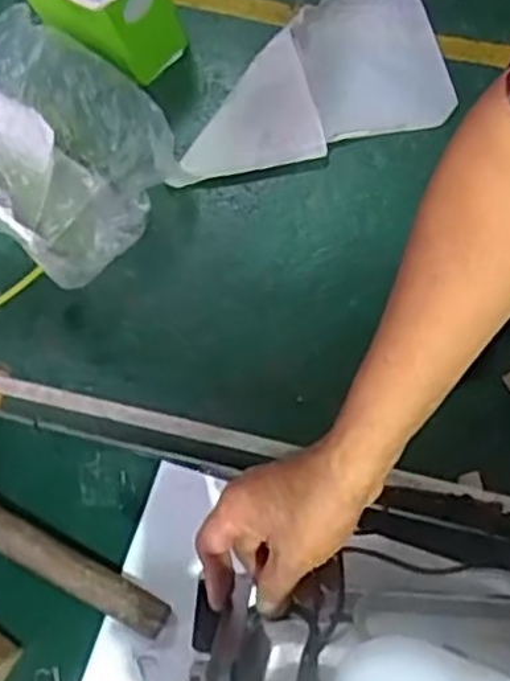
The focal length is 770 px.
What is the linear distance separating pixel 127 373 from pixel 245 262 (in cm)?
28.7

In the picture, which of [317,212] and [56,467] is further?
[317,212]

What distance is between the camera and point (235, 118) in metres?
1.468

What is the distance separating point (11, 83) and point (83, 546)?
0.804m

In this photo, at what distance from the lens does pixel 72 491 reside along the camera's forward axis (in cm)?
71.9

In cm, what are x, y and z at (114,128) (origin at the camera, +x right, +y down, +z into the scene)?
(-24.1, -36.0, 129.1)

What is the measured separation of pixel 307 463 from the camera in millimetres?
518

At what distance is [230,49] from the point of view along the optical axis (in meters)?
1.545

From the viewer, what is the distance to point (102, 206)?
1.313 meters

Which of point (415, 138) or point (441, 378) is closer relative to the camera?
point (441, 378)

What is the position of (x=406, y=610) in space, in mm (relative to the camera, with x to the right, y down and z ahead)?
(115, 194, 620)

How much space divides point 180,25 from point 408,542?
1.217 metres

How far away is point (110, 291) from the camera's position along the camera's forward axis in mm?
1454

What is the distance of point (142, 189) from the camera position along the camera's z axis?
1.348 m

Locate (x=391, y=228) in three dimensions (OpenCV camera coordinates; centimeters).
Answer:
(26.1, -21.4, 144.2)

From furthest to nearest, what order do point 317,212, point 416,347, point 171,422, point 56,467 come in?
point 317,212 > point 171,422 > point 56,467 > point 416,347

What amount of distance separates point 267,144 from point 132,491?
901 mm

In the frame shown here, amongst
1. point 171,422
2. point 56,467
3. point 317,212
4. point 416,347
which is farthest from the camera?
point 317,212

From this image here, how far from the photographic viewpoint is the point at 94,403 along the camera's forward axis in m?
1.351

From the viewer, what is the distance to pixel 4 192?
3.974 ft

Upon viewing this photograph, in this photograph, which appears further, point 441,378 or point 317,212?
point 317,212

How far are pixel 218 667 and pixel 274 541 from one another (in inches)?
4.00

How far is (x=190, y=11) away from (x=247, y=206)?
461mm
